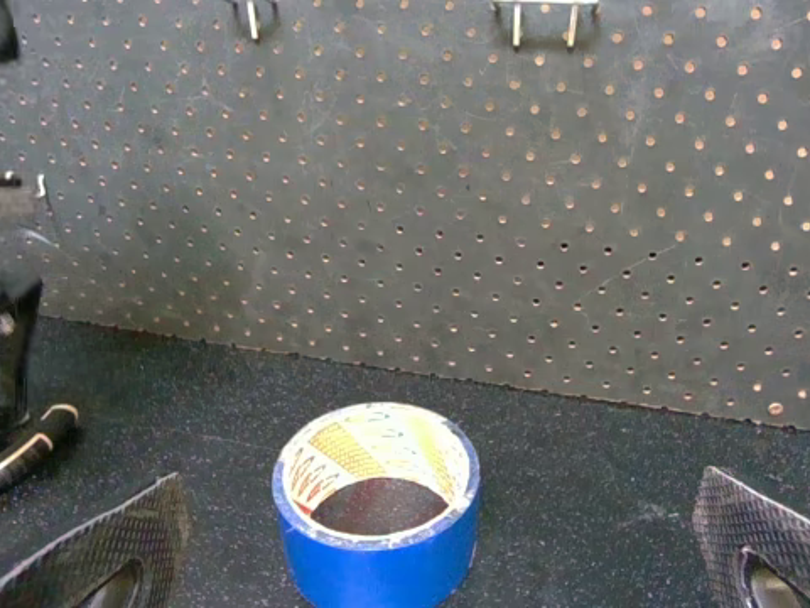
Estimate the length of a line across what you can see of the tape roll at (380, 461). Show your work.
Real size ≈ 8.5 cm
Edge pixels: (275, 504), (478, 504)
Size in pixels = 478 - 275 = 203 px
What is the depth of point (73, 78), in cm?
36.2
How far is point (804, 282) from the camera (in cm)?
30.9
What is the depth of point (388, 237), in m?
0.356
